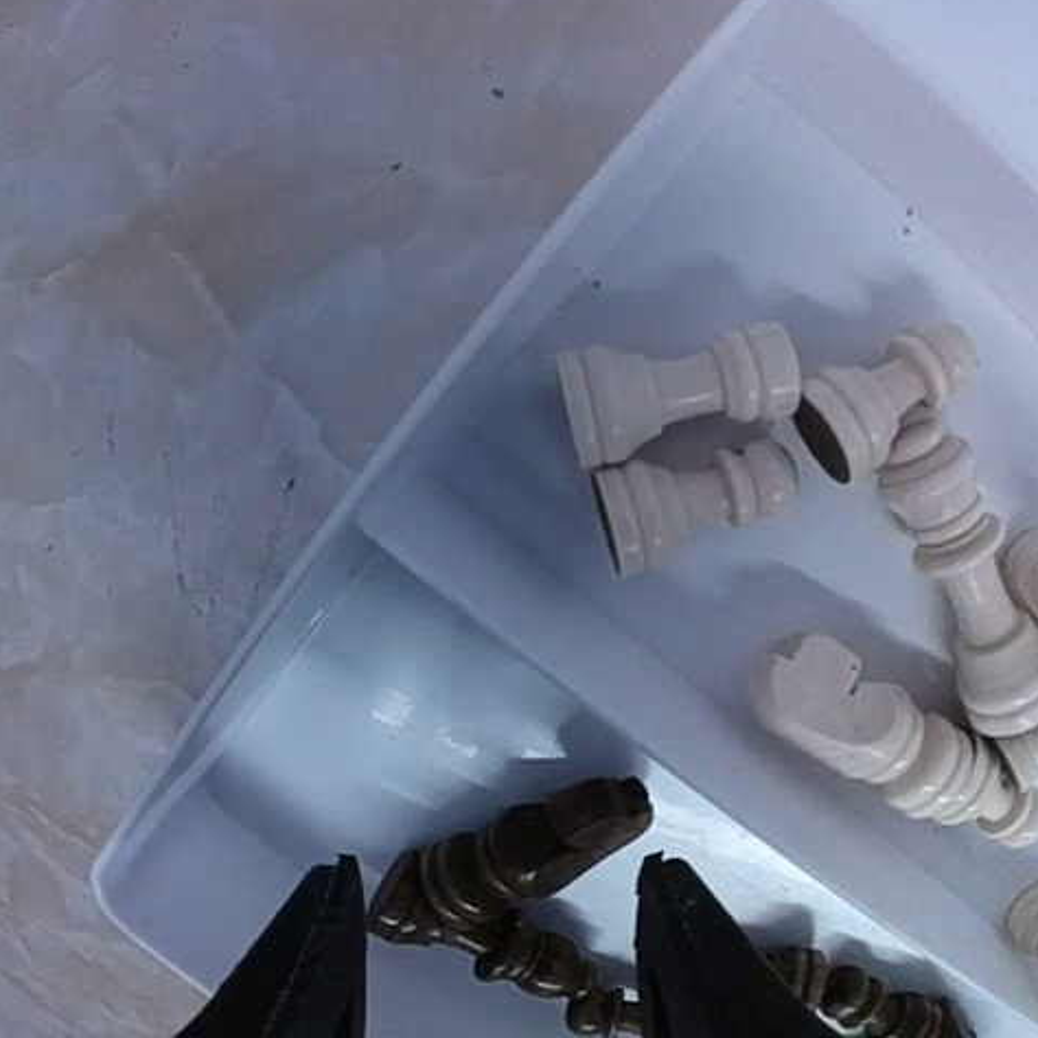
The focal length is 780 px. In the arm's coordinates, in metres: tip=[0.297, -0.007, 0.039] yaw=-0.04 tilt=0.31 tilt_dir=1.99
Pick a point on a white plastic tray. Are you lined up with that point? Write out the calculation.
White plastic tray: at (454, 660)
Going straight down, the gripper lands at: (514, 817)
Error right in the picture: about -0.011 m
Error up in the picture: about 0.022 m
Picture right, in the arm's axes = (cos(yaw), sin(yaw)) = (cos(-0.04), sin(-0.04)) = (0.999, -0.040)
Picture up, in the arm's axes = (-sin(yaw), cos(yaw)) = (0.040, 0.999)
Move = error right * picture right + error up * picture up = -0.011 * (0.999, -0.040) + 0.022 * (0.040, 0.999) = (-0.010, 0.022) m
Target = tip + move = (0.297, -0.007) + (-0.010, 0.022) = (0.287, 0.015) m
Distance to move = sqrt((-0.010)^2 + 0.022^2) = 0.024 m
Lined up (within 0.02 m)? 0.024 >= 0.02, so no
